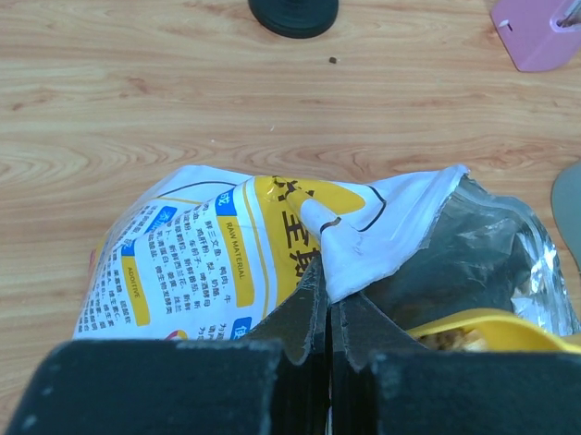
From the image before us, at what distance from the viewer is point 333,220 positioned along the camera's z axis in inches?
5.78

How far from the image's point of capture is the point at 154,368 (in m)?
0.035

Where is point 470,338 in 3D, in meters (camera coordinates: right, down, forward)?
(0.072, 0.049, 0.152)

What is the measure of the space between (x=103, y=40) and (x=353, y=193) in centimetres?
40.5

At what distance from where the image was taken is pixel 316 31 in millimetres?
476

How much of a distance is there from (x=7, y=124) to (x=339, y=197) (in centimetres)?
38.9

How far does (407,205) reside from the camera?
0.155m

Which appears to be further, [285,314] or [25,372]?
[25,372]

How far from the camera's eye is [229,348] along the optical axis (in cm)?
3.5

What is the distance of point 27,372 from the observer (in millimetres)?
349

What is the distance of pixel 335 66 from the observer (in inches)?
18.64

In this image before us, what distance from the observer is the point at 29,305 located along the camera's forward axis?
14.36 inches

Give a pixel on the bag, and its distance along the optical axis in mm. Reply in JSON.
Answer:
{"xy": [211, 245], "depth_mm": 176}

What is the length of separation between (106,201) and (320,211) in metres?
0.309

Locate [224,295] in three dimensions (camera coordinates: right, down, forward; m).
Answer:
(-0.027, 0.033, 0.171)

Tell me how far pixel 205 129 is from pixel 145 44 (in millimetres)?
122

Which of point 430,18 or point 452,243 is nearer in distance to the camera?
point 452,243

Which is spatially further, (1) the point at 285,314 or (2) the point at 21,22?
(2) the point at 21,22
